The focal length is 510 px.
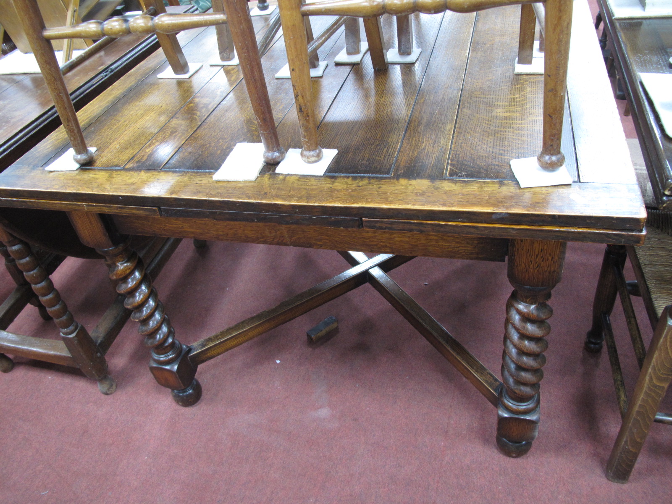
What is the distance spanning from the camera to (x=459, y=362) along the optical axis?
4.24 ft

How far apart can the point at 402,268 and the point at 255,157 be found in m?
0.98

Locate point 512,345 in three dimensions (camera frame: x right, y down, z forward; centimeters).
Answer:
(38, 20, 109)

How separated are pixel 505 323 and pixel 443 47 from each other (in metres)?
0.78

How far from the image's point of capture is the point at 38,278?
1409mm

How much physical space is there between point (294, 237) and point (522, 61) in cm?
70

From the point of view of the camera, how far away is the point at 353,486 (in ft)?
4.08

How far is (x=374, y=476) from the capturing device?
1.26 meters

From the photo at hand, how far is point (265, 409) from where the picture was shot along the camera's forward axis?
1.45m

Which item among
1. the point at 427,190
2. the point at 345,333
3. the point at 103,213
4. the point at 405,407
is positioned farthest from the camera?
the point at 345,333

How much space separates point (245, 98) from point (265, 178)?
0.40 metres

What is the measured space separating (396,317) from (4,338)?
48.6 inches

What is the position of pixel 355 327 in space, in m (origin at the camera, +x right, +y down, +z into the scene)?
(0.06, 0.25, 1.67)

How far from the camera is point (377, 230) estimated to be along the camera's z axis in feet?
3.23

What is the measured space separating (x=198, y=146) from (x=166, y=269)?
3.43ft

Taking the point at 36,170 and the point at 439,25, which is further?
the point at 439,25

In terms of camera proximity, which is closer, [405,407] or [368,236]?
[368,236]

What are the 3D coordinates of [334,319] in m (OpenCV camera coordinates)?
(0.00, 0.22, 1.64)

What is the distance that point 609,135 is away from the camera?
3.13 feet

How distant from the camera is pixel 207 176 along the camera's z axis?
1.03m

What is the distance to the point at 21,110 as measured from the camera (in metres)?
1.48

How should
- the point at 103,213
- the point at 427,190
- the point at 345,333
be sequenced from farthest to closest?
the point at 345,333 > the point at 103,213 > the point at 427,190
